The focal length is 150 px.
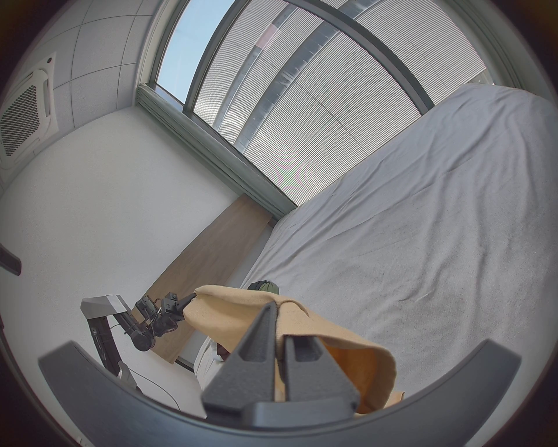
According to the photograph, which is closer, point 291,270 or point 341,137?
point 291,270

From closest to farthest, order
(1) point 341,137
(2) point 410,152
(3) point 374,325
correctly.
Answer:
(3) point 374,325 → (2) point 410,152 → (1) point 341,137

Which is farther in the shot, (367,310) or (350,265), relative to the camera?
(350,265)

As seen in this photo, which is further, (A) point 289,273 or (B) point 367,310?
(A) point 289,273

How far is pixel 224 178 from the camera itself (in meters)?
1.505

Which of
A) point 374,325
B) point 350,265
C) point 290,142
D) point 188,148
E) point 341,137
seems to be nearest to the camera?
point 374,325

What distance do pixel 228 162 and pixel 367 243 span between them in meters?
1.346

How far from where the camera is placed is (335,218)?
67.7 centimetres

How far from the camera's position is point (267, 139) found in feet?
4.116

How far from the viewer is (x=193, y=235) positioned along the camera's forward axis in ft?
3.689

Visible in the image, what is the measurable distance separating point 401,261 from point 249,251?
1.141 metres

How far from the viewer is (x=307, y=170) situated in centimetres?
129.3

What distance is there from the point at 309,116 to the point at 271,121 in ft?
1.074

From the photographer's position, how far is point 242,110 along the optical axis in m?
1.157

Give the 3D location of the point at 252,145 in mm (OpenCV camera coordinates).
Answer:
(-252, -758, 1344)

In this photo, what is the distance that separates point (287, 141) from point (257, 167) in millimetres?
420

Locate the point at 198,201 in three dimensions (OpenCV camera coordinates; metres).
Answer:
(-0.738, -0.205, 1.284)

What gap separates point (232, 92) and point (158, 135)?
3.304 feet

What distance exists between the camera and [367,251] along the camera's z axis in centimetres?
38.6

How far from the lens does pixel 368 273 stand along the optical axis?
0.332m

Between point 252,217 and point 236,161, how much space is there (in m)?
0.563

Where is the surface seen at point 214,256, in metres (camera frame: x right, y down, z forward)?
(-0.487, 0.249, 1.081)

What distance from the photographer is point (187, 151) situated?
1427mm
